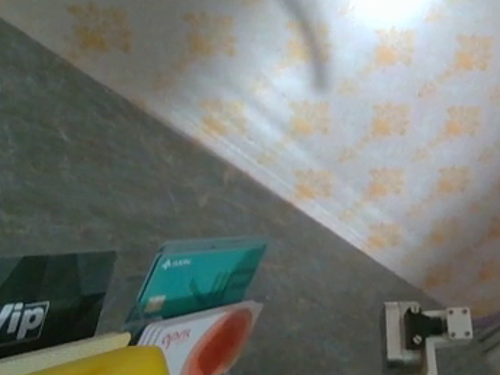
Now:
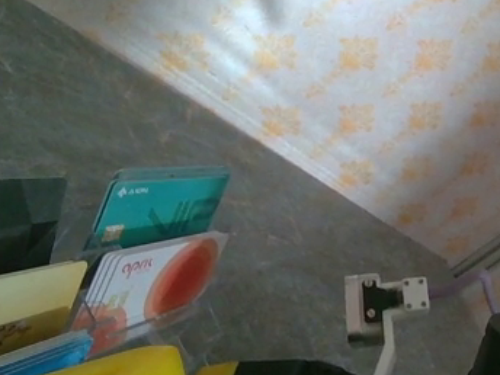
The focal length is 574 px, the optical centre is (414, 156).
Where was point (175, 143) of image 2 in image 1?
[212, 206]
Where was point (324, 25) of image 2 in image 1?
[358, 93]
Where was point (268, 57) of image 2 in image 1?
[303, 123]
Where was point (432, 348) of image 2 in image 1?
out of view
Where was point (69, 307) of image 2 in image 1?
out of view
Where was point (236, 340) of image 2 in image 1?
out of view
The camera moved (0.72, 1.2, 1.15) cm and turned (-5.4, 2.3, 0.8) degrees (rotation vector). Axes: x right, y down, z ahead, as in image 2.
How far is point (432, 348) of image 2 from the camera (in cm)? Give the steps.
Match in image 1: out of view, so can't triangulate
Depth by eye ≈ 72.0 cm
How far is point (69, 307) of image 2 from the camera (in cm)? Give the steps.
Match in image 1: out of view, so can't triangulate
Depth by eye ≈ 24.0 cm
